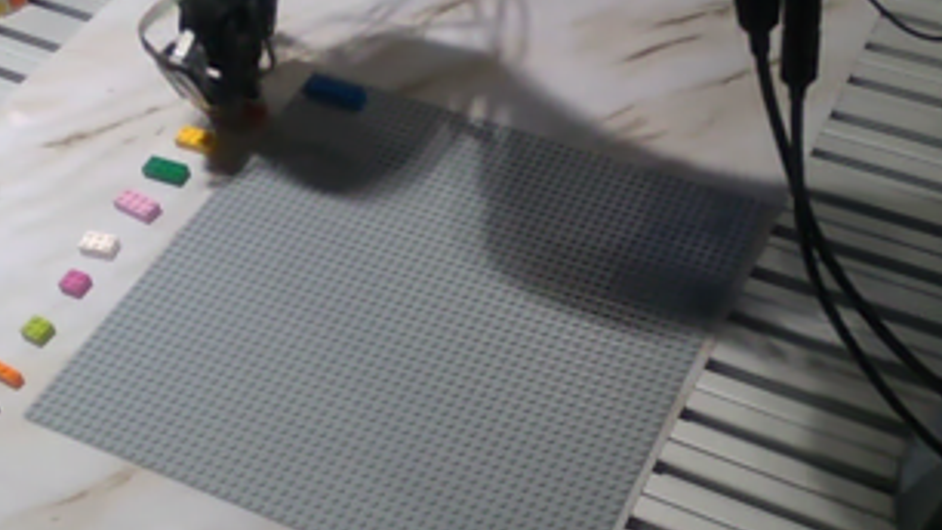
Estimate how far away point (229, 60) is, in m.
1.039
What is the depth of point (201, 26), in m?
1.000
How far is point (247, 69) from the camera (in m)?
1.103
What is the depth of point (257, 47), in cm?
108.3
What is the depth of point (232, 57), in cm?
104.1
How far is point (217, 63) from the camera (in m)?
1.042
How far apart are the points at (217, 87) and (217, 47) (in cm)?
3.7
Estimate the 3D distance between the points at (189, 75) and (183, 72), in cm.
0.5
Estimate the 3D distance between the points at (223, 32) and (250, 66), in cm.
7.8
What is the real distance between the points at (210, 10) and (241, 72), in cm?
11.3
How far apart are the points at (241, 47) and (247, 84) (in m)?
0.037
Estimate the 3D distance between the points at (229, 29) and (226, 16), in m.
0.009
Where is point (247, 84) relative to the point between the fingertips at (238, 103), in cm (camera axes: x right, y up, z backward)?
0.6, 1.5, -0.6
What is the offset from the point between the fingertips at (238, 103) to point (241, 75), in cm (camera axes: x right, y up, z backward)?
0.2, 2.2, -0.1
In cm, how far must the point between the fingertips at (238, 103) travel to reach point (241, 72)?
2.4
